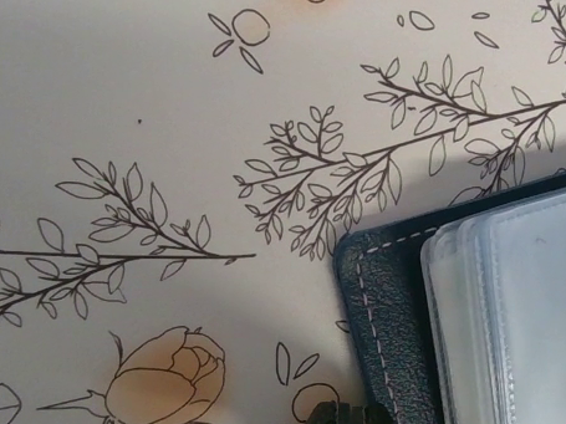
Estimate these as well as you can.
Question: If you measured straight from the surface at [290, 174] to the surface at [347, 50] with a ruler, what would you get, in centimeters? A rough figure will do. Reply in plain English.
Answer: The real-world distance between the surface at [290, 174] and the surface at [347, 50] is approximately 2 cm.

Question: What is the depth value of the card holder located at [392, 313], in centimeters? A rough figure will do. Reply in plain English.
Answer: The estimated depth of the card holder located at [392, 313] from the camera is 9 cm.

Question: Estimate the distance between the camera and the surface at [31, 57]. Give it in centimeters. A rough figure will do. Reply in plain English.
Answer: The surface at [31, 57] is at a depth of 8 cm.

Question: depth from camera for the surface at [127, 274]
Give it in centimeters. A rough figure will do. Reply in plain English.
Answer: The camera's distance to the surface at [127, 274] comes out to 8 cm.

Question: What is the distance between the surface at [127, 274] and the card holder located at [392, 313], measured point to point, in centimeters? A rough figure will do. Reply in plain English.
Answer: The Euclidean distance from the surface at [127, 274] to the card holder located at [392, 313] measures 5 cm.

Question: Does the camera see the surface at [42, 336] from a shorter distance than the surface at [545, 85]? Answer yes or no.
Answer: Yes

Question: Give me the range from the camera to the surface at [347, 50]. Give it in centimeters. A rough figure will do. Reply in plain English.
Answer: Along the camera's viewing axis, the surface at [347, 50] is 9 cm out.

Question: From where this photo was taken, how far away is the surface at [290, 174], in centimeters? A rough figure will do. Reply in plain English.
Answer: Along the camera's viewing axis, the surface at [290, 174] is 9 cm out.

